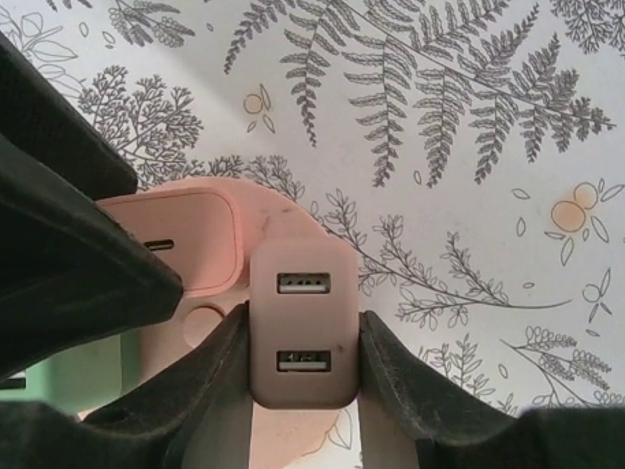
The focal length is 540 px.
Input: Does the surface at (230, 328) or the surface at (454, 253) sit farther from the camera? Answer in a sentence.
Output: The surface at (454, 253) is further away.
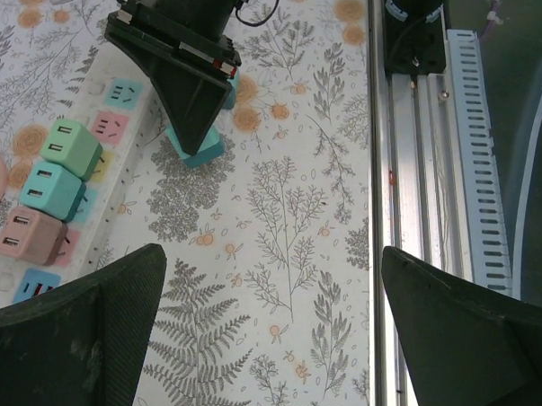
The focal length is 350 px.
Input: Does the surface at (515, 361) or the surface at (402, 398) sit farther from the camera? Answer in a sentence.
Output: The surface at (402, 398) is further away.
